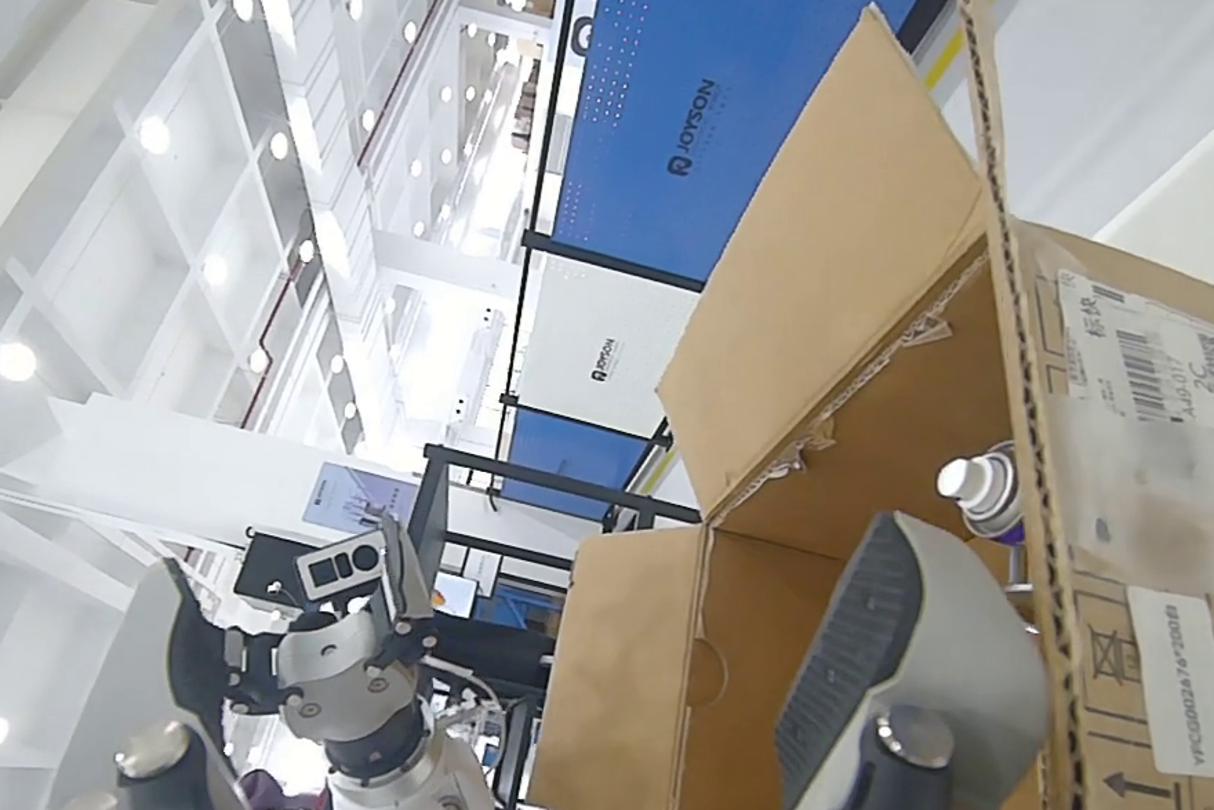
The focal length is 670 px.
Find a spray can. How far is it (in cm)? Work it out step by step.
Location: (985, 482)
Edges: (972, 457), (988, 538)
Span in the image = sqrt((988 - 972)^2 + (538 - 457)^2) = 83 px
Actual span: about 3.7 cm
Depth = focal length * actual span / span in the image = 670 * 3.7 / 83 = 29.9 cm
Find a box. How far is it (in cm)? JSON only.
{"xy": [880, 324], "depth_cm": 30.4}
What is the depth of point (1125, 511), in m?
0.183
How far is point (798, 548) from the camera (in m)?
0.498
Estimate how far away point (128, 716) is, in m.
0.083
